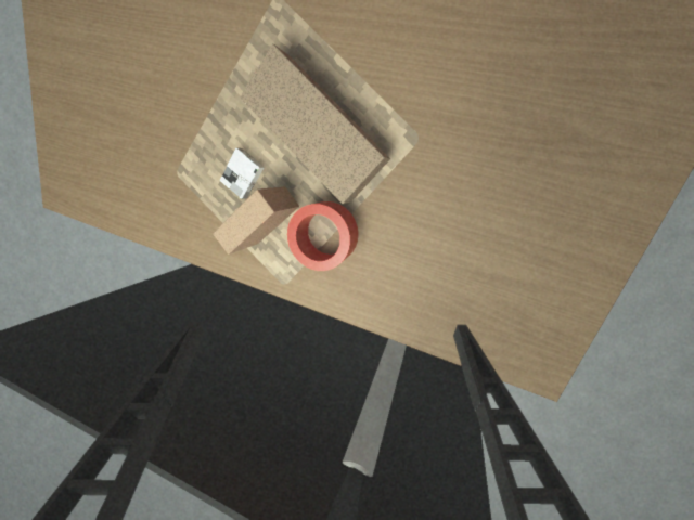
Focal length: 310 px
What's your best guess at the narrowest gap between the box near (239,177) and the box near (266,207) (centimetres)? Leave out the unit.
3.3
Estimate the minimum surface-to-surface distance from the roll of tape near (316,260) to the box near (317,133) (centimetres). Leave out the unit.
1.6
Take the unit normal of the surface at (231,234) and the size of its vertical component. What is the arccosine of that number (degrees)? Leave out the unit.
0
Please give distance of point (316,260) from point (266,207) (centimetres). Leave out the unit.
11.4
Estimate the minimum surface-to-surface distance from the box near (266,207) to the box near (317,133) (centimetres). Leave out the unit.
6.7
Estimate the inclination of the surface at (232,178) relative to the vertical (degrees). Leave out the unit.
90
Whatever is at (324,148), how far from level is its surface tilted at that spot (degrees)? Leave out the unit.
0
